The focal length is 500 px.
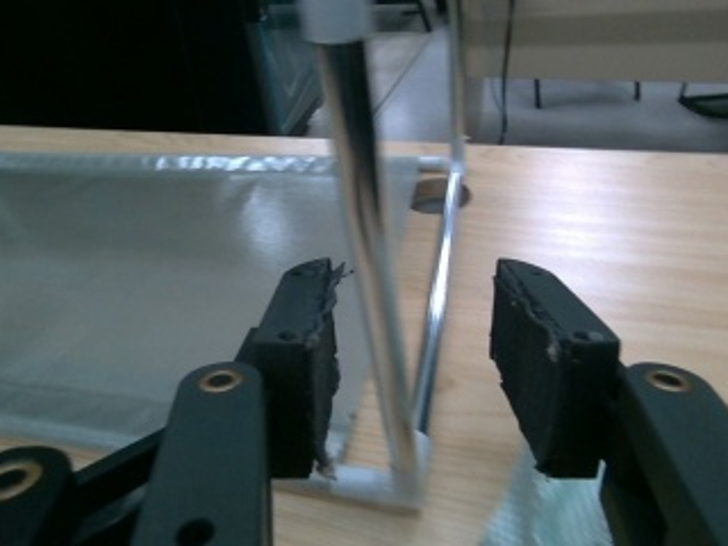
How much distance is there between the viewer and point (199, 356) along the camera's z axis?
257 millimetres

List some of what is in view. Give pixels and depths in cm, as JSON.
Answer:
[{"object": "pale cloth", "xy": [538, 506], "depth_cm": 18.0}]

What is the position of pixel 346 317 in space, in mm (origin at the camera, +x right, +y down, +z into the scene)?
(-9, 24, 268)

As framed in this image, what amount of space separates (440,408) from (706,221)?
21.8 centimetres

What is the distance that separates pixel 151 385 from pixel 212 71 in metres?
1.377

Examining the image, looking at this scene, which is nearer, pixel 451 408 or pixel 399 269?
pixel 451 408

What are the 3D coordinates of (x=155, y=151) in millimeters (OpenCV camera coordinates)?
(-196, -115, 470)

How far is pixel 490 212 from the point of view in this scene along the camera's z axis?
333mm

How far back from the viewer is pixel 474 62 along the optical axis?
4.595 feet

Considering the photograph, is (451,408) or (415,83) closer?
(451,408)

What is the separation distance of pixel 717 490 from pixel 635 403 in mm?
16

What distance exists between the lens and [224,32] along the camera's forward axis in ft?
4.576

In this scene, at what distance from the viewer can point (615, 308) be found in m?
0.253

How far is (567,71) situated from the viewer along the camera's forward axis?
1354 millimetres

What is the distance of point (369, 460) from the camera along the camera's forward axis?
7.97 inches

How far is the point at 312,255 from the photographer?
0.315 meters

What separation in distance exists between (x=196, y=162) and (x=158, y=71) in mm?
1109

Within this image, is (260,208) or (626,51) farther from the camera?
(626,51)
